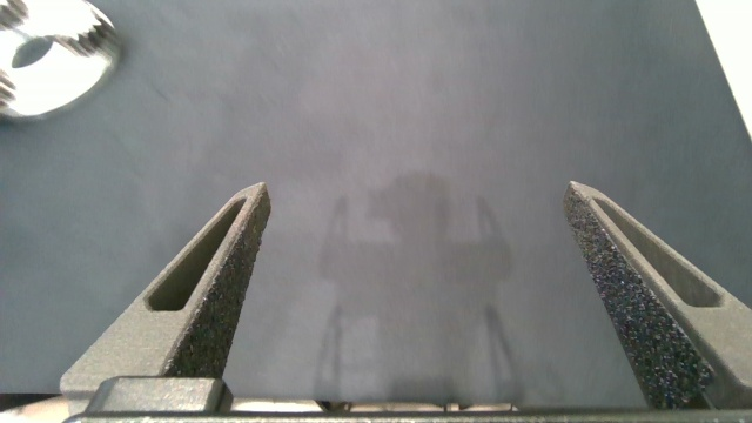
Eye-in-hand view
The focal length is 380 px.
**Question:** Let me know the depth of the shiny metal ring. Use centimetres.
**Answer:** 33.6 centimetres

